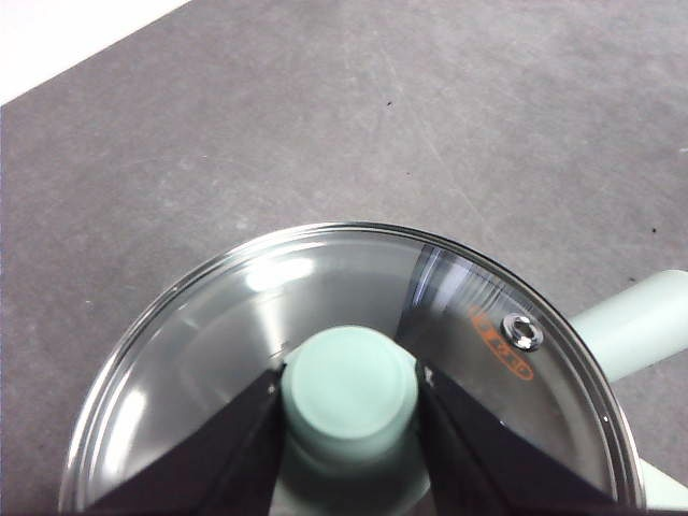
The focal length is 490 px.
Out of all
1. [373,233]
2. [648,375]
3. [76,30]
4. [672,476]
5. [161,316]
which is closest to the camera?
[161,316]

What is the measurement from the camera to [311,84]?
0.466 metres

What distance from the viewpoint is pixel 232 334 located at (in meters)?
0.170

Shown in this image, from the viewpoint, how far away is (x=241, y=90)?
18.16 inches

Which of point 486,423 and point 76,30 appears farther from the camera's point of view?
point 76,30

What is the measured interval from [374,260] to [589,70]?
40.9 cm

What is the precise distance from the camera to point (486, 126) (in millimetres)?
431

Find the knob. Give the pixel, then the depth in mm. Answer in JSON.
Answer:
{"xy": [349, 387], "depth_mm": 106}

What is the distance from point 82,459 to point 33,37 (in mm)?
458

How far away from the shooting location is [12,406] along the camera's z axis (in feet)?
0.954

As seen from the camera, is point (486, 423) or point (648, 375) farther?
point (648, 375)

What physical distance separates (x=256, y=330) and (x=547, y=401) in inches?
3.87

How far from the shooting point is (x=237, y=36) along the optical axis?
0.515 meters

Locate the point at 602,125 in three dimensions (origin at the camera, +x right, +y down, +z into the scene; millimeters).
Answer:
(219, -117, 430)

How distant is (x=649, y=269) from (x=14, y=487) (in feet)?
1.371

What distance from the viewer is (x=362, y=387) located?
0.349 ft

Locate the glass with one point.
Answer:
[215, 355]

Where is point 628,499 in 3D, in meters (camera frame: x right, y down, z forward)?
(0.076, 0.067, 0.135)

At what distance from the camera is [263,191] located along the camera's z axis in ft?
1.276
